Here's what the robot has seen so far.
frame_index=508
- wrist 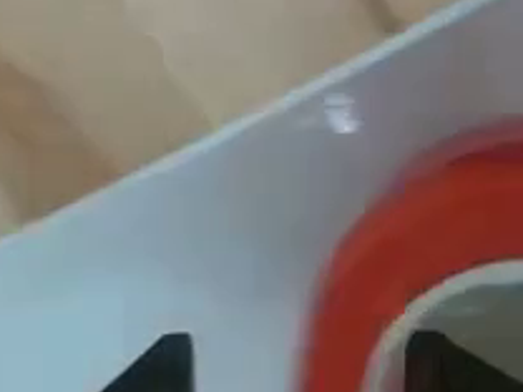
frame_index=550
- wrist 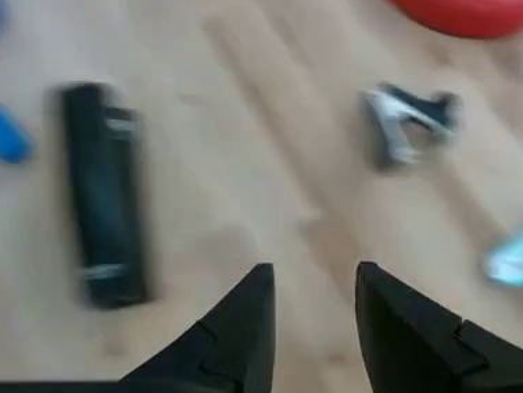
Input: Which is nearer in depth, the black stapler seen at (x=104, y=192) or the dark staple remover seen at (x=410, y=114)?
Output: black stapler
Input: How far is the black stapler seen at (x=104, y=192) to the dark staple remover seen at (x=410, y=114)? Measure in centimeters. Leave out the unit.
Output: 17.7
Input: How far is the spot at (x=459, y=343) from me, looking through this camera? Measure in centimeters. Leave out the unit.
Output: 6.8
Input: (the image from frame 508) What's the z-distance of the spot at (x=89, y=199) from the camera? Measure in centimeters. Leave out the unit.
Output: 16.8
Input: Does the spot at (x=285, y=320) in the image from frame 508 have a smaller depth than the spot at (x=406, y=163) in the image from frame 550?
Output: yes
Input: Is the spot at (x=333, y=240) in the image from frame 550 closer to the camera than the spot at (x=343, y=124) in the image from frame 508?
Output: no
